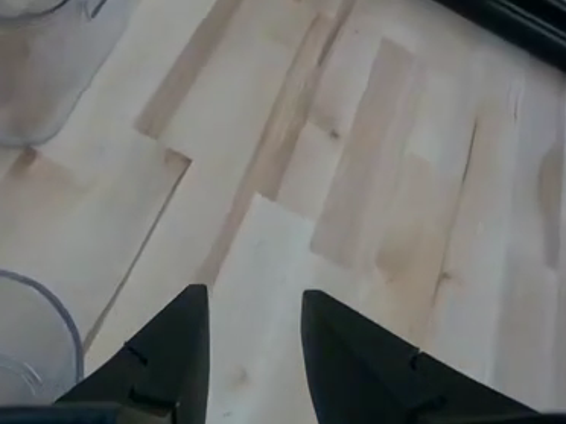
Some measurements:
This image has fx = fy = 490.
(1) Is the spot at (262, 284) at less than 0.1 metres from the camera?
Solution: no
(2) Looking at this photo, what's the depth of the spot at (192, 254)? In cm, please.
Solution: Maybe 27.7 centimetres.
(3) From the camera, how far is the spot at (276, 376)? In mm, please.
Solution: Somewhere near 264 millimetres.
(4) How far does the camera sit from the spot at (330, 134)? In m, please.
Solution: 0.356 metres from the camera.
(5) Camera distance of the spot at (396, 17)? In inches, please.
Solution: 17.5 inches or so.
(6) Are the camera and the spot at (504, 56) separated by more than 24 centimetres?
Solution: yes
